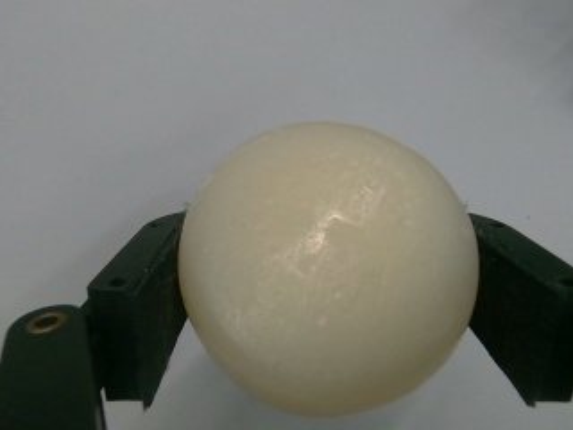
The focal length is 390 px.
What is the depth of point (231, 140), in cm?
20.1
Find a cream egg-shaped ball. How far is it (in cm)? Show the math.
Location: (328, 246)
Opposite edges: (222, 162), (432, 372)
Size in the image = √((432 - 222)² + (372 - 162)²) = 297 px
Actual size ≈ 5.9 cm
Depth = focal length · actual size / size in the image = 390 · 5.9 / 297 = 7.7 cm
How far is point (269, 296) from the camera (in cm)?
6.9
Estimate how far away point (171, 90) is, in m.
0.22
